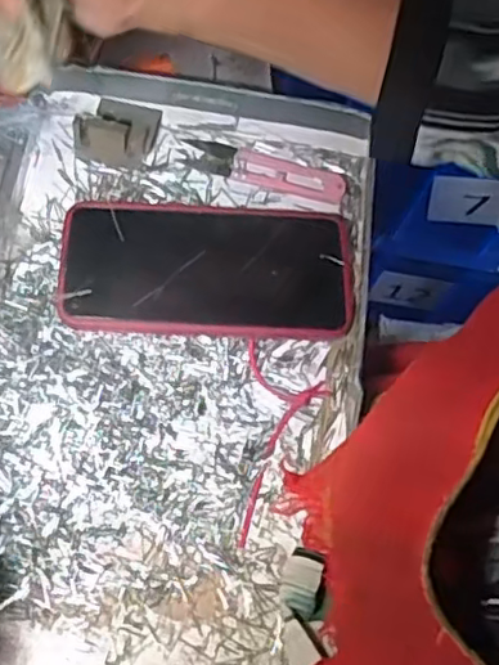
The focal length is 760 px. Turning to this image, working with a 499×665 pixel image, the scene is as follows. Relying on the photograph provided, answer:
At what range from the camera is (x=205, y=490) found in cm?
39.3

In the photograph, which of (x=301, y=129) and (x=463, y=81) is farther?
(x=301, y=129)

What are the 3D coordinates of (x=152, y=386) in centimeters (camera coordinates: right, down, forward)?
(-5.2, 2.9, 40.6)

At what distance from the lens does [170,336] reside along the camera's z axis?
1.373 feet

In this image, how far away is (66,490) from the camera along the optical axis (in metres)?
0.376

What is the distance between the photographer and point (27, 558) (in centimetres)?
36.5

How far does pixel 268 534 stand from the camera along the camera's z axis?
0.389 meters

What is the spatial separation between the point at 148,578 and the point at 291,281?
0.174 m

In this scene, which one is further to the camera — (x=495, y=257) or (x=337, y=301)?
(x=495, y=257)

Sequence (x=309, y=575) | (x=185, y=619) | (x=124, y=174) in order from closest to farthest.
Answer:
(x=309, y=575) → (x=185, y=619) → (x=124, y=174)

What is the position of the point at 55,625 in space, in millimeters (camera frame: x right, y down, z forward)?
(-92, 139, 360)

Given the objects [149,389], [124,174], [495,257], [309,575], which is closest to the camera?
[309,575]

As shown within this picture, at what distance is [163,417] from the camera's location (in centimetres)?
40.1

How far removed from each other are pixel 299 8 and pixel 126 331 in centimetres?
18.5

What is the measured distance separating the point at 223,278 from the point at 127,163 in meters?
0.098

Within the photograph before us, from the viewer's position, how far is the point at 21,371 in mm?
387

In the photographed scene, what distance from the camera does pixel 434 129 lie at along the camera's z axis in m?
0.357

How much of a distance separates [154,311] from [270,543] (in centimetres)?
13.5

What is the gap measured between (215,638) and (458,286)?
792mm

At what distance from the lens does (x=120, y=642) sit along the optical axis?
1.183 ft

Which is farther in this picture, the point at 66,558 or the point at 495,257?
the point at 495,257

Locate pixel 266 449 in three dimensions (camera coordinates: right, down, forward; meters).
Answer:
(0.009, 0.062, 0.405)

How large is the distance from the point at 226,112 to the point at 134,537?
0.258 metres
